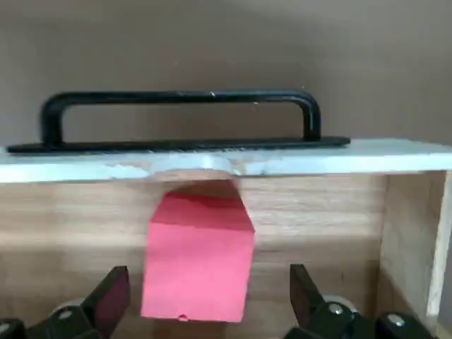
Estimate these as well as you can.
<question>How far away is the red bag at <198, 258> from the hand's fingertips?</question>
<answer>1.6 centimeters</answer>
